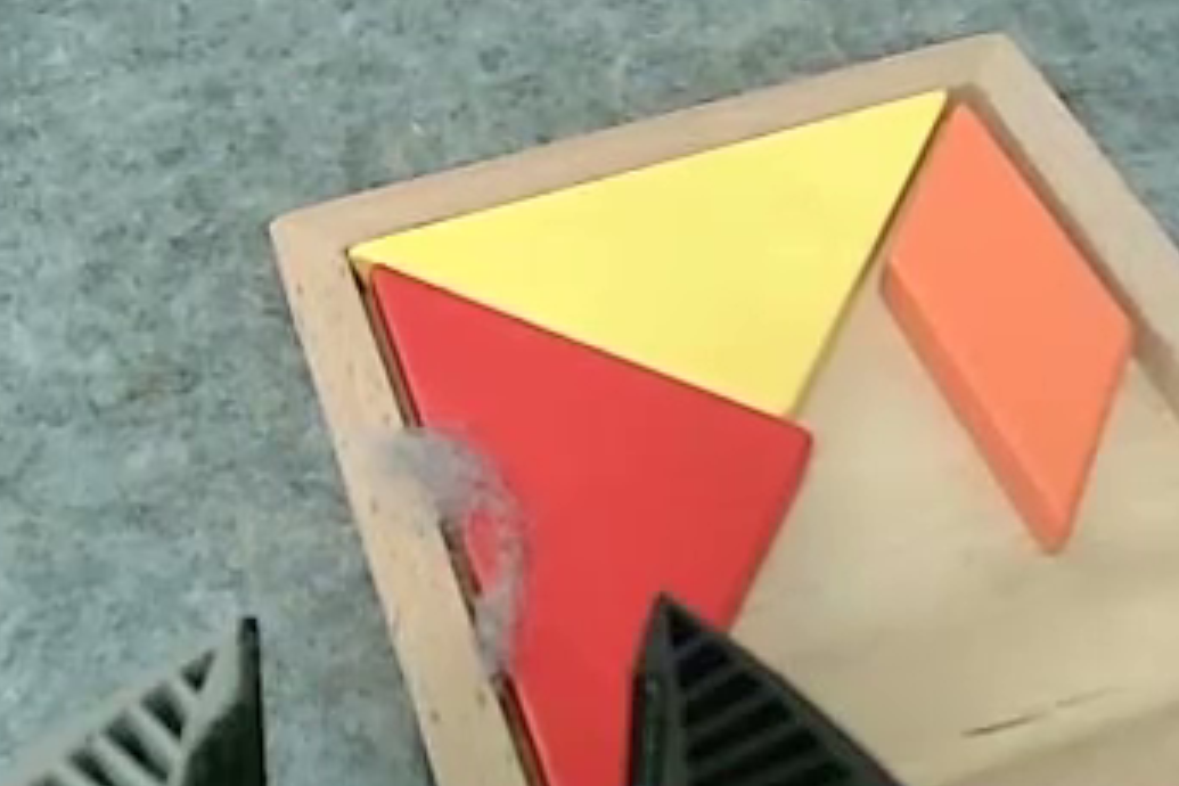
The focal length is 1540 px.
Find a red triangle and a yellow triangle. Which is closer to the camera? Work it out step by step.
Red triangle: at (651, 486), depth ≈ 20.2 cm
Yellow triangle: at (709, 264), depth ≈ 22.3 cm
Depths: 20.2 < 22.3
Answer: red triangle
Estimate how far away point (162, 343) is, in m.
0.235
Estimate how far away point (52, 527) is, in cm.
21.7
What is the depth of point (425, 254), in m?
0.228
